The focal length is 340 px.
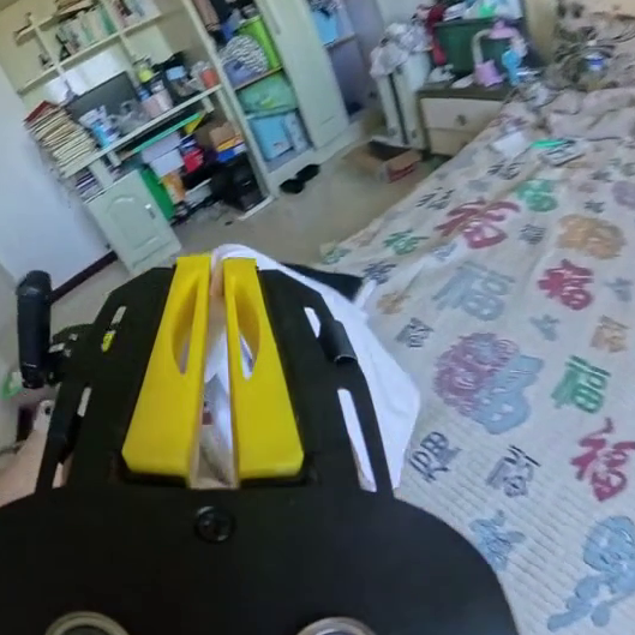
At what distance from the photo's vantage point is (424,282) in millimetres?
825

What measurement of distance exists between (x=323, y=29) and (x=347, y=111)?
30.81 inches

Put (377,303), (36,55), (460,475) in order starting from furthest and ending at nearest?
1. (36,55)
2. (377,303)
3. (460,475)

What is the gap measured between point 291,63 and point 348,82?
782 millimetres

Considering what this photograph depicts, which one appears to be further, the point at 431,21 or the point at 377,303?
the point at 431,21

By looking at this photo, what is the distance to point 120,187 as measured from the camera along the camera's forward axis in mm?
1913

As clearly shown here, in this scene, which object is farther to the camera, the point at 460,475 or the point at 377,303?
the point at 377,303

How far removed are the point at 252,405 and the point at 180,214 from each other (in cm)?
314.8

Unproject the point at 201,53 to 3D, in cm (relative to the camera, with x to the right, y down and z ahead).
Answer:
(-70.6, -182.2, 176.6)

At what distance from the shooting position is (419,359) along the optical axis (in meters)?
0.695

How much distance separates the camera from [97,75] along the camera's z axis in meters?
1.742

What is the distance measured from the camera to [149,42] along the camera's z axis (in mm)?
1815

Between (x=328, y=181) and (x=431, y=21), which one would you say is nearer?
(x=431, y=21)

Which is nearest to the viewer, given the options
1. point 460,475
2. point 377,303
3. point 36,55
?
point 460,475

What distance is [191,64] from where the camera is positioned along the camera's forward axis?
1899mm

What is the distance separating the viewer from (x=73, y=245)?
2392 millimetres

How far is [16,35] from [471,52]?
322.8 centimetres

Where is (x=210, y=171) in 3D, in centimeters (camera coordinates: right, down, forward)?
(-85.0, -121.1, 250.7)

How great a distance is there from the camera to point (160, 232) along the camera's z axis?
89.55 inches

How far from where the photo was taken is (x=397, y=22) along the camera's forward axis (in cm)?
185.3

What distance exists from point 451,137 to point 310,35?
1.359 metres

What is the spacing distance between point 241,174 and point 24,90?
6.315 feet

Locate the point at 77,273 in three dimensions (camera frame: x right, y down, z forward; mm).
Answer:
(-2196, -361, 2549)
